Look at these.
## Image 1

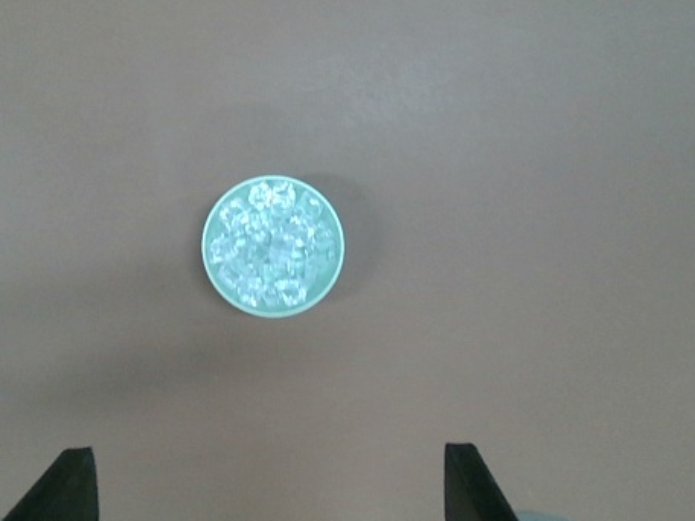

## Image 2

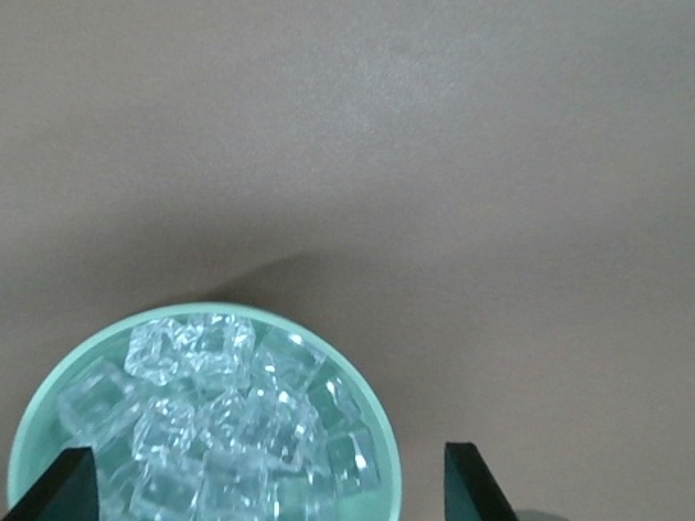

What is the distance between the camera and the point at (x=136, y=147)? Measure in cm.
roughly 23.1 cm
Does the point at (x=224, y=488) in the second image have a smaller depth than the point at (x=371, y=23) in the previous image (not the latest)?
yes
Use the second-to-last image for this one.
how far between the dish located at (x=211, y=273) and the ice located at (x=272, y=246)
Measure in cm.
roughly 6.4 cm
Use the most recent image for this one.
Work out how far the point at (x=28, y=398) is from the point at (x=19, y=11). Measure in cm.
roughly 15.8 cm
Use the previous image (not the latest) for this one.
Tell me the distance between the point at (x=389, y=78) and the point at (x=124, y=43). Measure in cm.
roughly 26.4 cm
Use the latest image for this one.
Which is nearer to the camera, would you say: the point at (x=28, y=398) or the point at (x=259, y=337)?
the point at (x=259, y=337)
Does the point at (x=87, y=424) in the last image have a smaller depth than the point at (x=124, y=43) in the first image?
yes
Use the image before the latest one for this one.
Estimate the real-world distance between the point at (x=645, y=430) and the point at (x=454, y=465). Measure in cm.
roughly 62.5 cm
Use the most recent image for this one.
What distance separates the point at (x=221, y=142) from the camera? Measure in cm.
roughly 23.5 cm
